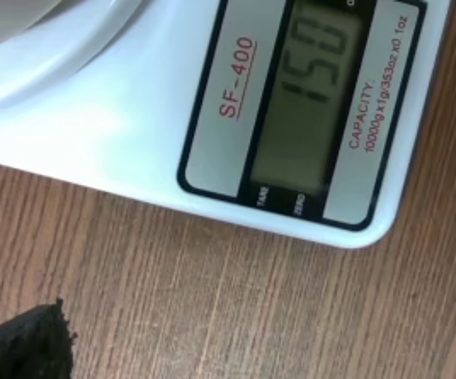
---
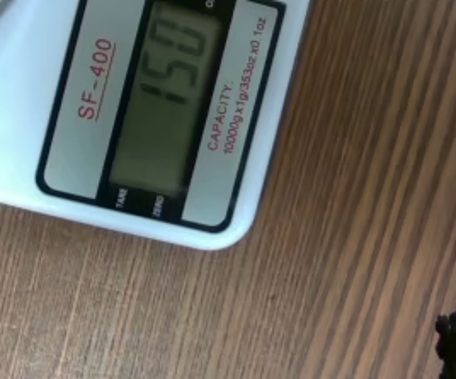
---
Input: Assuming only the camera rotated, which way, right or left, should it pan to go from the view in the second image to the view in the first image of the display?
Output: left
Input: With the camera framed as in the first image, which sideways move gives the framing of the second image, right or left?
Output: right
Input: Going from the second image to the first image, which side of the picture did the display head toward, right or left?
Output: right
